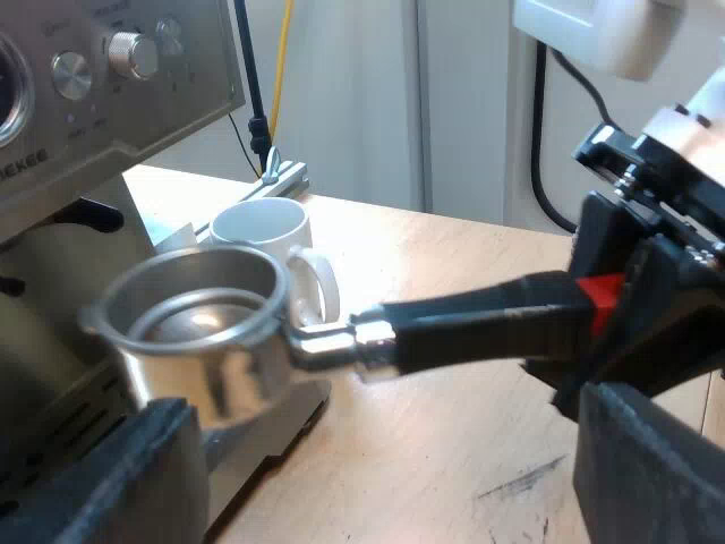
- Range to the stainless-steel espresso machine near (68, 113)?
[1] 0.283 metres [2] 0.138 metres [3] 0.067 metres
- 1
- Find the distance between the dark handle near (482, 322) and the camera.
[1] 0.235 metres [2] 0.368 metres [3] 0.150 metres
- 1
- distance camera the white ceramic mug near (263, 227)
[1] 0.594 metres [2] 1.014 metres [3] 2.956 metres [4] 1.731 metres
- 1
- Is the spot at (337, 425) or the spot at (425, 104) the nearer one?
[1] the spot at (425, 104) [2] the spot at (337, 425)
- 2
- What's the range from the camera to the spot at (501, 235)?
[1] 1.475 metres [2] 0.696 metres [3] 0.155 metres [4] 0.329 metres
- 2
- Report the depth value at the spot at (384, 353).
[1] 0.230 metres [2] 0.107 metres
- 1
